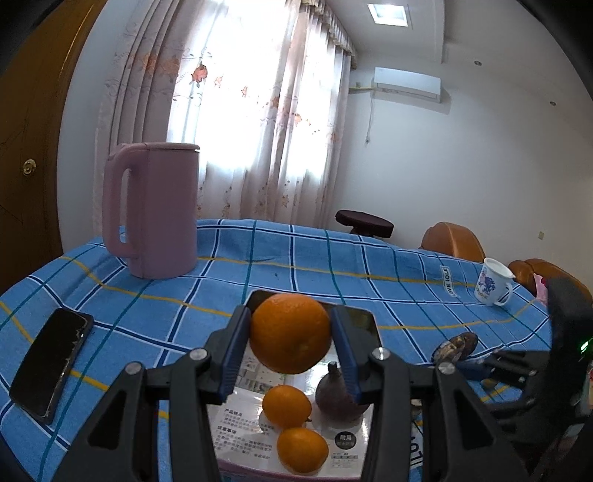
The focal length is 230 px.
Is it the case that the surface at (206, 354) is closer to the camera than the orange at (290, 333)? Yes.
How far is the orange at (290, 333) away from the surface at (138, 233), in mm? Approximately 301 millimeters.
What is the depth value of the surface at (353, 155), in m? Approximately 2.422 meters.
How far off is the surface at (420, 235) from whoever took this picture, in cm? Approximately 226.4 centimeters.
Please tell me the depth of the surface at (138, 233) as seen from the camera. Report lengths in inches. Approximately 11.3 inches.
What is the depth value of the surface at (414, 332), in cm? Approximately 28.7 centimeters.
